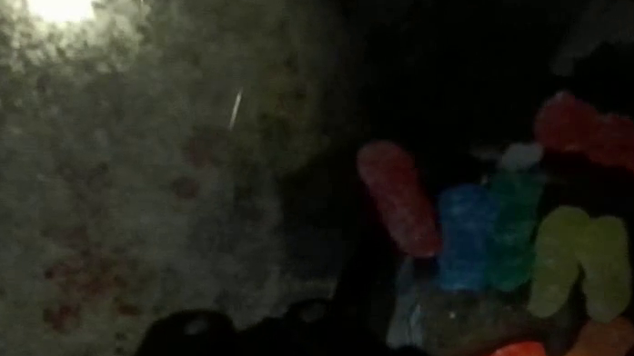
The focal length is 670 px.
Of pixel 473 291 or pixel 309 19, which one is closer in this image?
pixel 309 19

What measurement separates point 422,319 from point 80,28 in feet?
0.327

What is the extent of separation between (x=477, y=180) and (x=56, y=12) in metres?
0.092

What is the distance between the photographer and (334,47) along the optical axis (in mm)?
137

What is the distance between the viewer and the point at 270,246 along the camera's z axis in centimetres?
15.7

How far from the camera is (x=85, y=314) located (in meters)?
0.167

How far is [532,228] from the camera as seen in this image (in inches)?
5.80

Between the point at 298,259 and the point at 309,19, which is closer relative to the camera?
the point at 309,19

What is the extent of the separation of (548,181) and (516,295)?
0.031 meters

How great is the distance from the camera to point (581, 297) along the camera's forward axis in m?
0.158

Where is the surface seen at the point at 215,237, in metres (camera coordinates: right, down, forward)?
(-0.023, 0.014, 0.157)

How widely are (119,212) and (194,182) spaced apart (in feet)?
0.060

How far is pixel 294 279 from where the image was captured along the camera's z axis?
0.529ft

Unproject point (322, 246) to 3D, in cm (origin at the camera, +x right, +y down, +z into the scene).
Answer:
(0.2, 1.6, 15.7)

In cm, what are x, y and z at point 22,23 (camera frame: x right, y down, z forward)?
(-5.6, -3.0, 13.8)

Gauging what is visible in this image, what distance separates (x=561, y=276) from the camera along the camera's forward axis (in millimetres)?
152

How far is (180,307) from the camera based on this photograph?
166mm

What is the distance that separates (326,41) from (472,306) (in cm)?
7.4

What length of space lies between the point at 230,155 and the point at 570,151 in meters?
0.074

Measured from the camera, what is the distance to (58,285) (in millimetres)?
164

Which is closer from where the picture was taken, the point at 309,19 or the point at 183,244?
the point at 309,19
